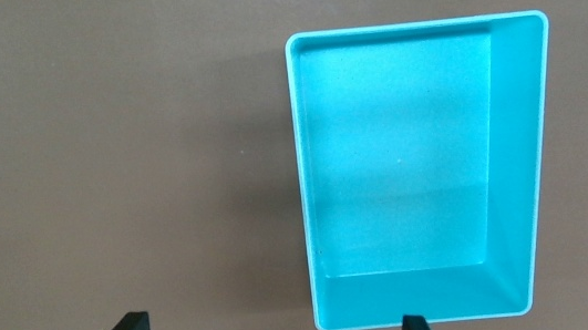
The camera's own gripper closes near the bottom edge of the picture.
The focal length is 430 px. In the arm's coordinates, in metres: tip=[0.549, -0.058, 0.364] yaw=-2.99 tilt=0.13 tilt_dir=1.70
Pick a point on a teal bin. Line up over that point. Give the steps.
Teal bin: at (418, 115)
Where the gripper would land: (296, 146)
Offset right in the image ≈ 0.144 m
Offset up in the image ≈ 0.035 m
Image right, in the arm's axes = (cos(yaw), sin(yaw)) = (cos(-2.99), sin(-2.99)) = (-0.989, -0.151)
Image up, in the arm's axes = (-sin(yaw), cos(yaw)) = (0.151, -0.989)
Move = offset right * image right + offset up * image up = 0.144 * (-0.989, -0.151) + 0.035 * (0.151, -0.989) = (-0.137, -0.056) m
New position = tip + move = (0.549, -0.058) + (-0.137, -0.056) = (0.412, -0.114) m
Distance to move = sqrt((-0.137)^2 + (-0.056)^2) = 0.148 m
Already lined up (within 0.02 m)? 0.148 >= 0.02, so no
